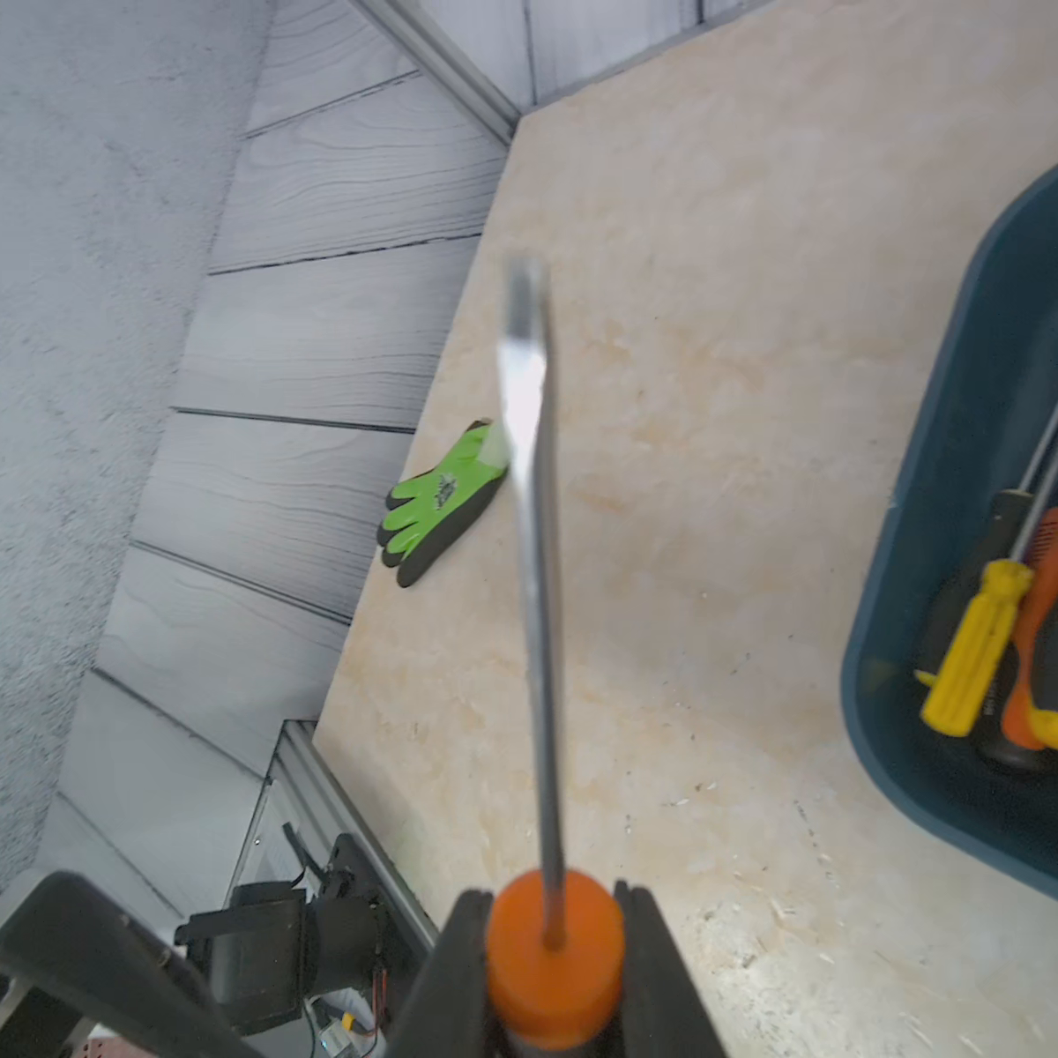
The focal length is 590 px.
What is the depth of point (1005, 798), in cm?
22.7
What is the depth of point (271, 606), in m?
0.660
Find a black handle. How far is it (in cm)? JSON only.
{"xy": [1009, 501], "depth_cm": 24.8}
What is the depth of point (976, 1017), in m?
0.233
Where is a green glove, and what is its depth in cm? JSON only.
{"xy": [439, 501], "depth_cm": 55.8}
